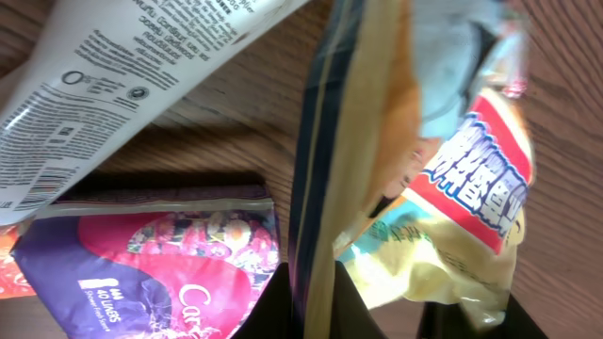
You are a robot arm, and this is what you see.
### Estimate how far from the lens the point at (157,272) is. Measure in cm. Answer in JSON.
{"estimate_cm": 14.5}

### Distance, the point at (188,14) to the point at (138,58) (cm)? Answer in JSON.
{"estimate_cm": 2.3}

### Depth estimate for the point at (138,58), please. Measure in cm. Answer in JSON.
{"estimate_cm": 10.4}

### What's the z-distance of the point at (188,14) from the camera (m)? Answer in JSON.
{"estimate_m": 0.102}

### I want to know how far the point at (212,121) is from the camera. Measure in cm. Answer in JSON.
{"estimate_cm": 16.5}

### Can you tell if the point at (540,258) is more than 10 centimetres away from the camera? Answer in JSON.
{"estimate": true}

